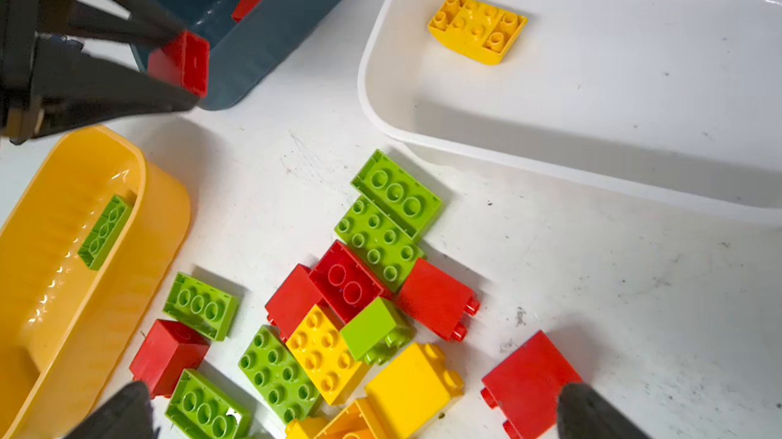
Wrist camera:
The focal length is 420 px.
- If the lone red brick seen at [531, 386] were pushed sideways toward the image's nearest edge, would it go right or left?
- right
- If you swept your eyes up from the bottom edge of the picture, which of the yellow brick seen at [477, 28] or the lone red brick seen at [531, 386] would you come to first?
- the lone red brick
